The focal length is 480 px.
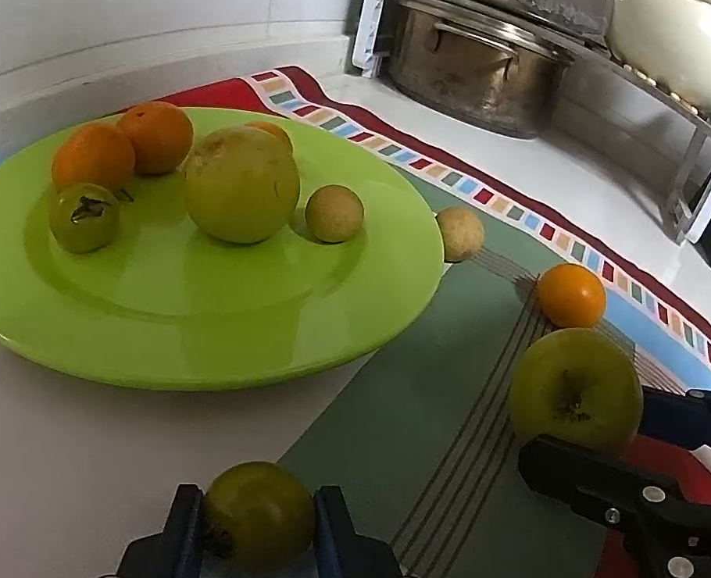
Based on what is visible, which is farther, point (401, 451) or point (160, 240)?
point (160, 240)

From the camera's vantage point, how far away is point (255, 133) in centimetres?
18.7

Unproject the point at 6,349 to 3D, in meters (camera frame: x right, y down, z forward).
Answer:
(-0.121, 0.017, 0.135)

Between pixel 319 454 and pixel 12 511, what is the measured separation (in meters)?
0.093

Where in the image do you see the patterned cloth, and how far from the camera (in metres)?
(383, 411), 0.158 metres

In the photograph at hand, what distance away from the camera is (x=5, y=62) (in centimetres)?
20.0

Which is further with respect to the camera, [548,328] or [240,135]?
[548,328]

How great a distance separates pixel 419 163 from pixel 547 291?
15.4cm

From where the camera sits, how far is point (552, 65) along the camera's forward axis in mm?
428

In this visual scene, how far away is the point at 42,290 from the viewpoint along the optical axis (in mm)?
145

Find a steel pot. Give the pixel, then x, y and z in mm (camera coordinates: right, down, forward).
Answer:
[475, 62], at (124, -221, 423)

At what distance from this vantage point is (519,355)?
0.657ft

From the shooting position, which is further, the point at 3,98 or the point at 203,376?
the point at 3,98

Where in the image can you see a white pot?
(676, 33)

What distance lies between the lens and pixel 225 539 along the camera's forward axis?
0.091m

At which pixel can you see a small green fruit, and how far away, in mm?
(256,528), 93 mm

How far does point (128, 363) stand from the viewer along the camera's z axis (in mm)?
125

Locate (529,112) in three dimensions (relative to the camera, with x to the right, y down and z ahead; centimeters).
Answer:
(18.8, -18.9, 46.3)

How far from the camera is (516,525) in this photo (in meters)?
0.136

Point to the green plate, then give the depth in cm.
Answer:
[185,361], 13.2 cm

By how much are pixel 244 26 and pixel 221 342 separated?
1.090 ft

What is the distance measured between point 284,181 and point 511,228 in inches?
6.47
